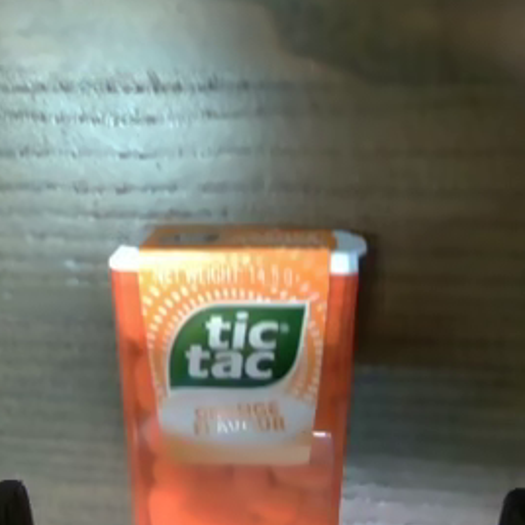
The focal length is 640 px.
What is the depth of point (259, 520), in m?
0.113
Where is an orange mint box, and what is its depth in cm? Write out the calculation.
Pixel: (232, 292)
Opposite edges: (124, 400), (347, 409)
Apparent span = √((347 − 124)² + (409 − 400)²) = 223 px
Actual span ≈ 3.7 cm
Depth = focal length × actual span ÷ apparent span = 640 × 3.7 ÷ 223 = 10.6 cm
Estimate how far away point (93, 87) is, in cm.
10.2
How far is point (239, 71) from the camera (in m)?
0.100
